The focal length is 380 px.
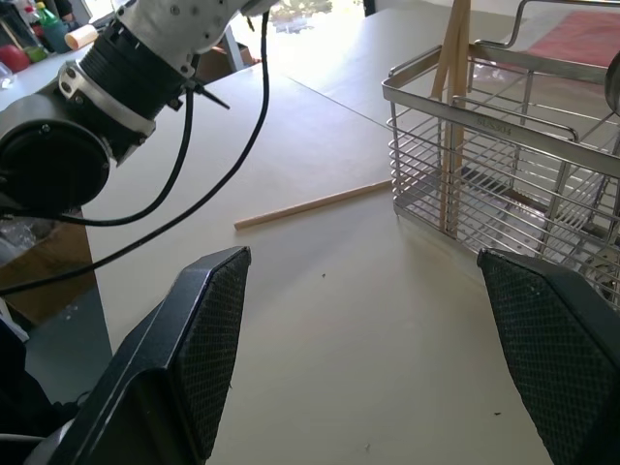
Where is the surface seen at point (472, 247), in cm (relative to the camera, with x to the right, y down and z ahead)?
(14.0, 1.2, 31.8)

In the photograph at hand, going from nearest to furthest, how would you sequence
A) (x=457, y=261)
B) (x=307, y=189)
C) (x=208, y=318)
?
(x=208, y=318) → (x=457, y=261) → (x=307, y=189)

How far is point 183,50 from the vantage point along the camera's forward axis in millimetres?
246

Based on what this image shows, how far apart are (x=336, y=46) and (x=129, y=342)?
31.29 inches

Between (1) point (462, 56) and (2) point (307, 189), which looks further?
(2) point (307, 189)

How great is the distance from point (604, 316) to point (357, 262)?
0.283 meters

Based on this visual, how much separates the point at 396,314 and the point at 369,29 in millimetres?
683

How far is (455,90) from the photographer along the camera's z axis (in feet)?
0.944

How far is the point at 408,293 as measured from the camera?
1.020 ft

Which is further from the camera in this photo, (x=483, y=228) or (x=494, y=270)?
(x=483, y=228)

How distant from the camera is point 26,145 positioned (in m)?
0.218

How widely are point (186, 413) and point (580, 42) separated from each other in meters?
0.649

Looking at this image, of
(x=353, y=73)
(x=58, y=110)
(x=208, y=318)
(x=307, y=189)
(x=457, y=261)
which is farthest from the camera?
(x=353, y=73)

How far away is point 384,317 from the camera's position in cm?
30.0

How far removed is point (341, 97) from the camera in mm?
593

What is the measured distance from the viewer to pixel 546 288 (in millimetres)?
72

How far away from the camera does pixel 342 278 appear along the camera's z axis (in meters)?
0.337

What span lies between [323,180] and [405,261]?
156mm

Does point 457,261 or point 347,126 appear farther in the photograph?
point 347,126

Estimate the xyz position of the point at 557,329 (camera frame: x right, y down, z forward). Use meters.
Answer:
(0.045, 0.018, 0.068)

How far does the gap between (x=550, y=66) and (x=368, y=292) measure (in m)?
0.203

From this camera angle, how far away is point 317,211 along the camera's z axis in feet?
1.346

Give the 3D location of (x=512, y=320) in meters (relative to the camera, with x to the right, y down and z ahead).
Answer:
(0.046, 0.019, 0.083)
